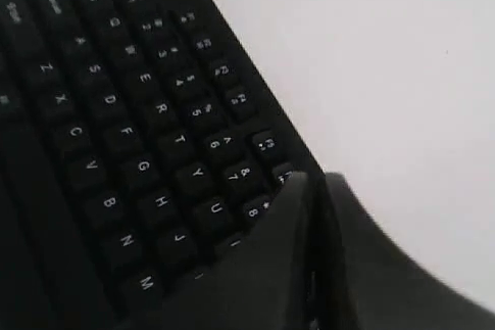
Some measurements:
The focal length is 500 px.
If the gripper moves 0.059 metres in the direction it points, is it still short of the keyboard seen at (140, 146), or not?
yep
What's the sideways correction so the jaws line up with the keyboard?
0.076 metres to the left
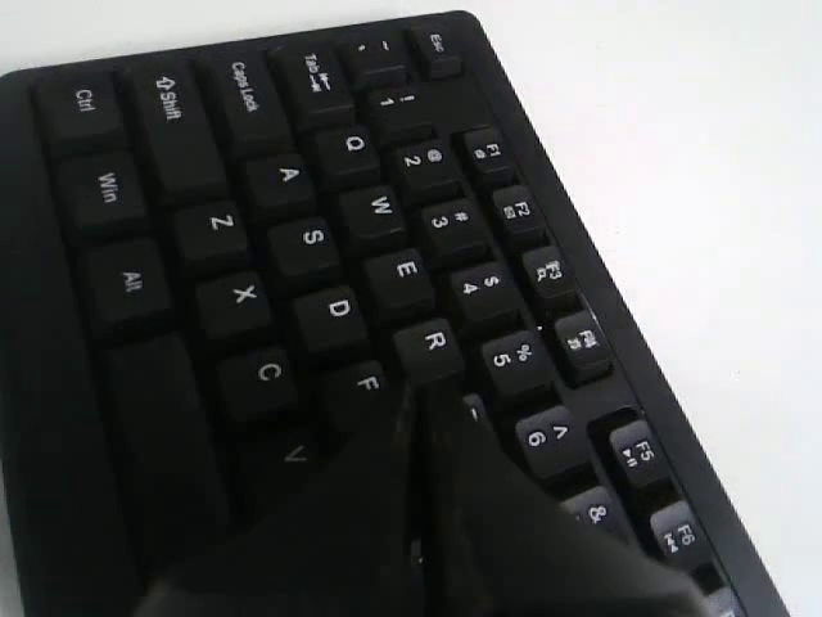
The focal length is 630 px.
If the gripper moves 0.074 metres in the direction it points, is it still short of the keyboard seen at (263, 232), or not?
nope
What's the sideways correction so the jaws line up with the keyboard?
0.036 metres to the left
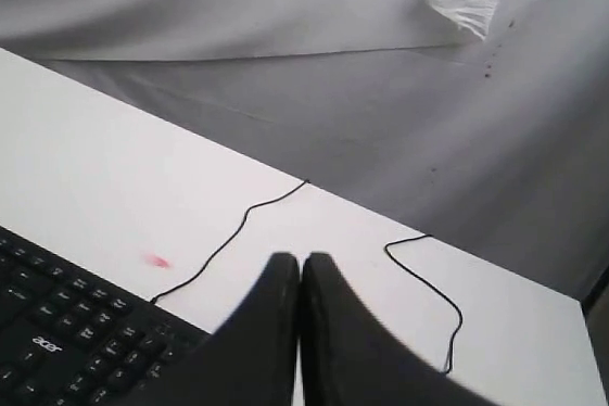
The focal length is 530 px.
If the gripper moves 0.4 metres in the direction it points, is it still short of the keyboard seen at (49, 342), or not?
nope
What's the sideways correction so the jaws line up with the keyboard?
0.175 metres to the left
